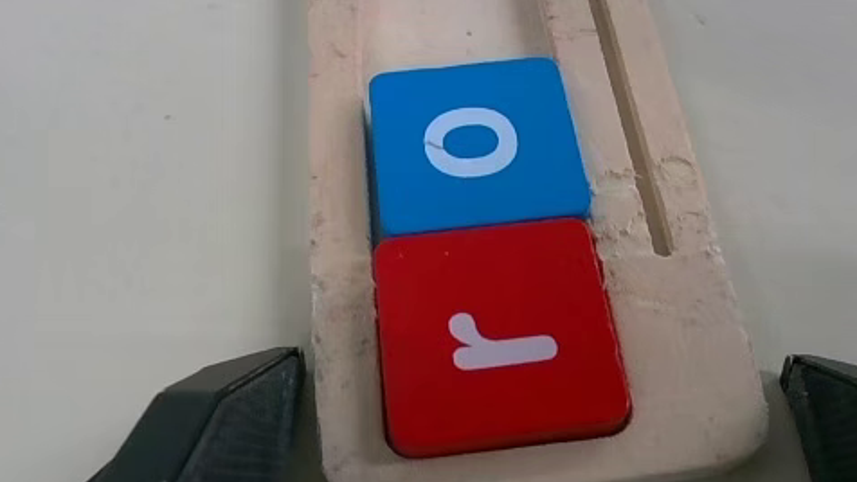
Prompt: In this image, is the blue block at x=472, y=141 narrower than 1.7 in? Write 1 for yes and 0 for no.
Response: 1

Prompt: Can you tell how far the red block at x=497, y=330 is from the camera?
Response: 9.0 cm

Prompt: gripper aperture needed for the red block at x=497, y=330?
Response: 2.9 cm

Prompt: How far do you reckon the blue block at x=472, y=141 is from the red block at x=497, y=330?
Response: 3.0 cm

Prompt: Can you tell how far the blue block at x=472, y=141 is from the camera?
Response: 10.2 cm

